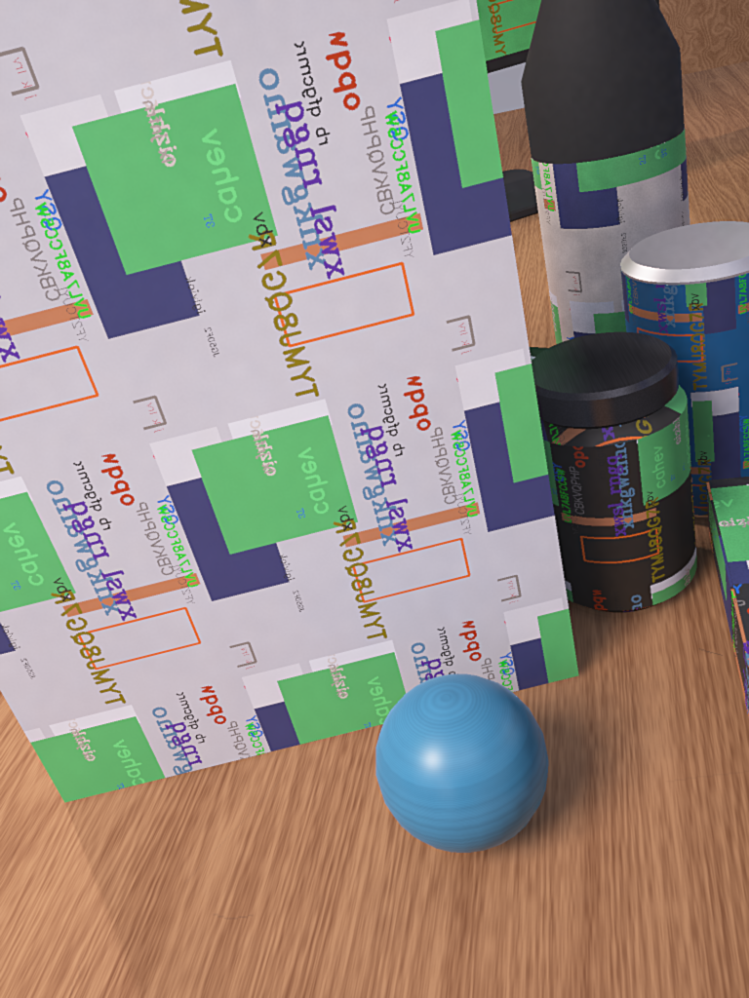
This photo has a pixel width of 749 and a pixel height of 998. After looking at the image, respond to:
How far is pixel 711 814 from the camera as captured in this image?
301 mm

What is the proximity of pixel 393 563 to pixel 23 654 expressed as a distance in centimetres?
13.6

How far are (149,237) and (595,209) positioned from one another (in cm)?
26.4

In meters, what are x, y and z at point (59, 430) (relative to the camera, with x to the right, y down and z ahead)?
(-0.099, -0.022, 0.294)

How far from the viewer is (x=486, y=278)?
0.932ft

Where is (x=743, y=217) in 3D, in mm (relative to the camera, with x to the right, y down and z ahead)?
(309, -235, 780)

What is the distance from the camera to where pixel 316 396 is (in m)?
0.30

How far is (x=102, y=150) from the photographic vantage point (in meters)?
0.26

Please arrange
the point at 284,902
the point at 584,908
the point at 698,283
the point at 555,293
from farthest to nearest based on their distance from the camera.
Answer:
the point at 555,293 > the point at 698,283 > the point at 284,902 > the point at 584,908

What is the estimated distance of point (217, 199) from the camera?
0.27 m

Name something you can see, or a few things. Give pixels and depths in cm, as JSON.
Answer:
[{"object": "jar", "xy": [618, 469], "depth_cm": 35.1}]

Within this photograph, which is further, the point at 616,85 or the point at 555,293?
the point at 555,293

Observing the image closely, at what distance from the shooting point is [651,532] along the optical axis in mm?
367

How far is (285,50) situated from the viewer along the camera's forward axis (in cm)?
24.8

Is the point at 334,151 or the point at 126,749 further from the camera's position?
the point at 126,749

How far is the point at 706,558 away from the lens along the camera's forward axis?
1.349 ft

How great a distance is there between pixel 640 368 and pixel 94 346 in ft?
0.64

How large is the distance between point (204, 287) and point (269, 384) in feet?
0.12
